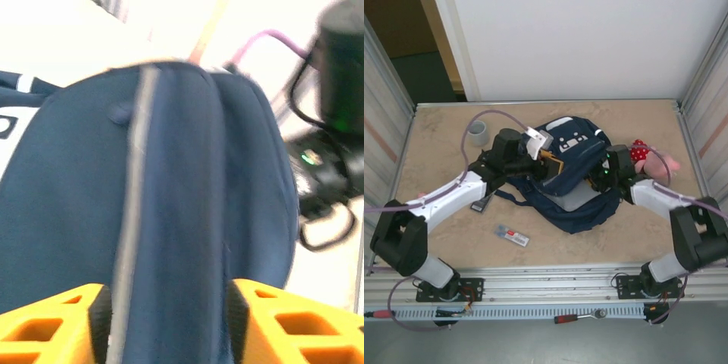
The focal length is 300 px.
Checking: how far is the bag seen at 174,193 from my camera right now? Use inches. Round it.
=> 7
